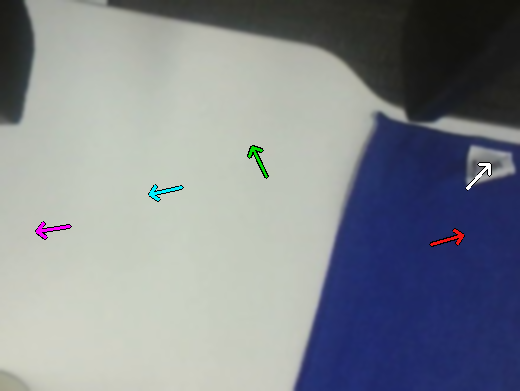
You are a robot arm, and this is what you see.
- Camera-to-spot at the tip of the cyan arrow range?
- around 11.4 in
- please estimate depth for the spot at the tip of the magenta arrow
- around 11.4 in
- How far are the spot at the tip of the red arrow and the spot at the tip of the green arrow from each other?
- around 4.1 in
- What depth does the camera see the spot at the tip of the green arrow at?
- around 11.3 in
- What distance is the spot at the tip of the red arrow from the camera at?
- around 12.7 in
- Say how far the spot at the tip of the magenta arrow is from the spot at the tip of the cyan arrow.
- around 1.9 in
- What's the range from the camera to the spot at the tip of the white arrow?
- around 12.4 in
